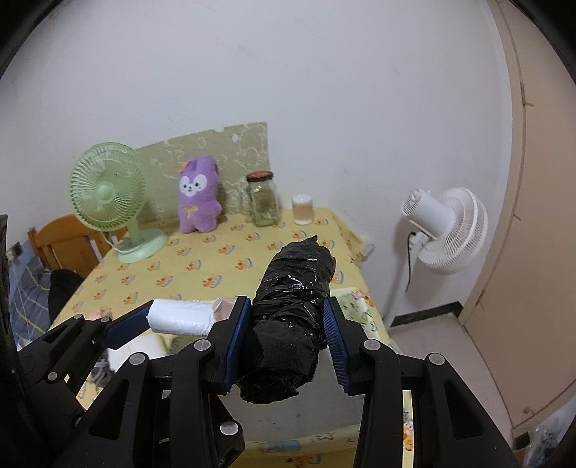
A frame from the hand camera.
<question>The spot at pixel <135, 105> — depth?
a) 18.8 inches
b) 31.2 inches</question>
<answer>a</answer>
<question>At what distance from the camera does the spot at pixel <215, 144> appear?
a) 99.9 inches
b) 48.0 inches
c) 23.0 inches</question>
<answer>c</answer>
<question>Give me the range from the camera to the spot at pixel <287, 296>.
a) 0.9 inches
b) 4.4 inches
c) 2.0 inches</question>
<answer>b</answer>
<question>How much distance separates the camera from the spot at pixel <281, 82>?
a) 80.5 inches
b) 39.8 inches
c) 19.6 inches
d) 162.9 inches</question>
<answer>c</answer>
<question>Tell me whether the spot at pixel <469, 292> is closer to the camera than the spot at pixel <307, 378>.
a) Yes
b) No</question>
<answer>b</answer>
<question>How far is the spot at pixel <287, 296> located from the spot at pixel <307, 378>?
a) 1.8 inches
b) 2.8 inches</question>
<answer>a</answer>
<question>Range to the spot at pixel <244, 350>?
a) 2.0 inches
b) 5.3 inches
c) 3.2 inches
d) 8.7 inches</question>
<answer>c</answer>
